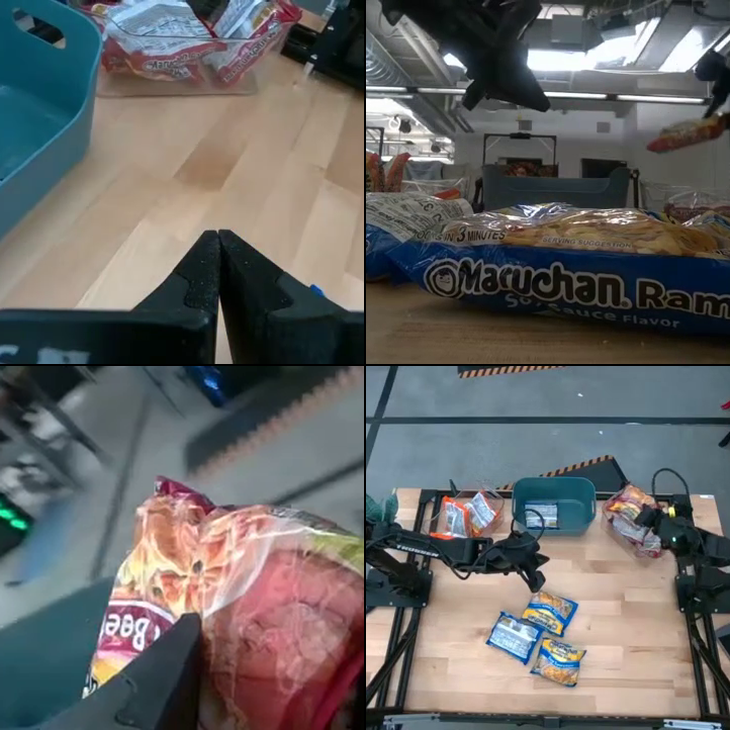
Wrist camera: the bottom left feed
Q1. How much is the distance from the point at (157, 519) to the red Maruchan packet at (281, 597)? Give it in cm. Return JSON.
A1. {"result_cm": 5.2}

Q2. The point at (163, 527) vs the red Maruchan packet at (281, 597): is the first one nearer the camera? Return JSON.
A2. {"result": false}

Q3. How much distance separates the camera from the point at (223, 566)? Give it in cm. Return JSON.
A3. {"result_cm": 10.2}

